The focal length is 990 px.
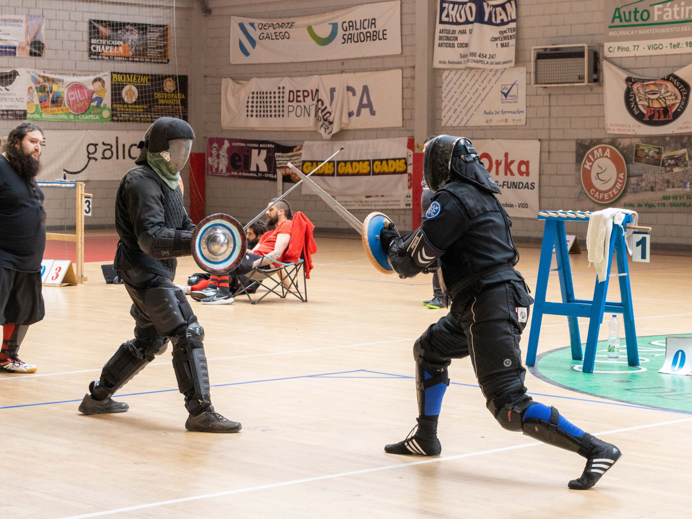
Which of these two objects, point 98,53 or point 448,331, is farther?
point 98,53

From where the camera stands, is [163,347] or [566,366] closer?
[163,347]

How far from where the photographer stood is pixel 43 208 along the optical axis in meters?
6.86

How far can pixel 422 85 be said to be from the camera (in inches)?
760

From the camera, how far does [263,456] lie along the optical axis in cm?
469

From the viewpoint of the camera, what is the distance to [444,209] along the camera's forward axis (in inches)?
166

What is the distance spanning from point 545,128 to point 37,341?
12091 mm

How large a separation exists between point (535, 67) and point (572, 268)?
468 cm

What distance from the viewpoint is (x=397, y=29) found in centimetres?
1975

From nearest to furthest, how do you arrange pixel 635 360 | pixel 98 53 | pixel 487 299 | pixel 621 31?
pixel 487 299 < pixel 635 360 < pixel 621 31 < pixel 98 53

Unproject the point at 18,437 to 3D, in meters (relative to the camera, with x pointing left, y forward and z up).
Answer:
(1.67, 5.01, -0.91)

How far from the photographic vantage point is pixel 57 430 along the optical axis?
17.0 ft

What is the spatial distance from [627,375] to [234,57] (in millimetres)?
17144

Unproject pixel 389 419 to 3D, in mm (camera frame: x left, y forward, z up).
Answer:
(-240, 5511, -891)

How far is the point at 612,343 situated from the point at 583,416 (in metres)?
2.07

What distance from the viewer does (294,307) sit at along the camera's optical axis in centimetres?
1048

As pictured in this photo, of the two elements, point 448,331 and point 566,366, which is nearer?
point 448,331

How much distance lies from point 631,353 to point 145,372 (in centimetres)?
349

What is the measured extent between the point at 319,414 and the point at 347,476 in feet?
4.29

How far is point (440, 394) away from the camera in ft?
15.3

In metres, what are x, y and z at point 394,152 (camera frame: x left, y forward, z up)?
(-0.98, 19.90, 2.15)

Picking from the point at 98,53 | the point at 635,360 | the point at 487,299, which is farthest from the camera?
the point at 98,53

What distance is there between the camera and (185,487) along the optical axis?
4.13m
